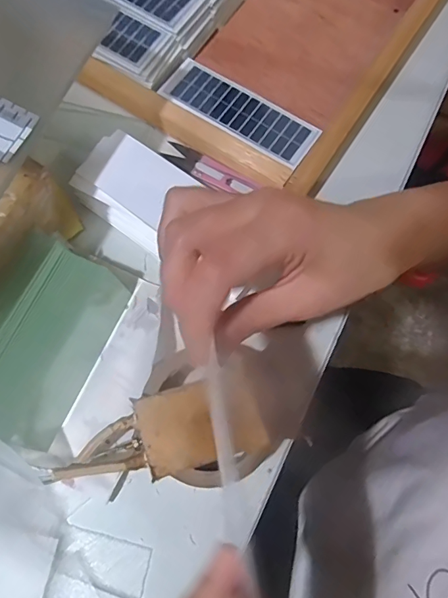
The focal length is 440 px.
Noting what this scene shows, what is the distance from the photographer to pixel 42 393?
31.8cm

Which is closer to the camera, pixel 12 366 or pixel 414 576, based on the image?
pixel 414 576

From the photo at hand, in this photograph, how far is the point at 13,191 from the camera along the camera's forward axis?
0.287 meters

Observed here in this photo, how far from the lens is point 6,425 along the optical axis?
293 mm

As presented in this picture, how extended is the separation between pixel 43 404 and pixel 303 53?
15.78 inches

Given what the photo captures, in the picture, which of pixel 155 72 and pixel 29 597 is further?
pixel 155 72

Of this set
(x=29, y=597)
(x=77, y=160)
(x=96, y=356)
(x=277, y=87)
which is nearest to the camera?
(x=29, y=597)

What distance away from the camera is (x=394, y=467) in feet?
1.135

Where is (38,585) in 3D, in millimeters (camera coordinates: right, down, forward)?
(-121, 186, 273)

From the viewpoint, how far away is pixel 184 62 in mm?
408

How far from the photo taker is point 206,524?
0.307 m

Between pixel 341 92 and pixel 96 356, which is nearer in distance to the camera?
pixel 96 356

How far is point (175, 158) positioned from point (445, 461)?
1.032 feet

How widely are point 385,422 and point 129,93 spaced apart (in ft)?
1.322

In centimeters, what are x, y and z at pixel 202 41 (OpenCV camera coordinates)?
(-2.3, -25.5, 43.5)

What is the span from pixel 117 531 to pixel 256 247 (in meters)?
0.230

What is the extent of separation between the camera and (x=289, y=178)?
37.5 cm

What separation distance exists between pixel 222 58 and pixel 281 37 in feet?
0.207

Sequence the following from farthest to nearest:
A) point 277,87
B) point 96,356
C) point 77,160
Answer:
point 277,87, point 77,160, point 96,356

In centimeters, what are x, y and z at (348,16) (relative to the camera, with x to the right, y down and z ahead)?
(12.2, -28.4, 45.6)

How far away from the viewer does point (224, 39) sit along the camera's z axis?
1.442ft

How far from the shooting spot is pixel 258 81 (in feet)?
1.400

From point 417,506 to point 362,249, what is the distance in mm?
188
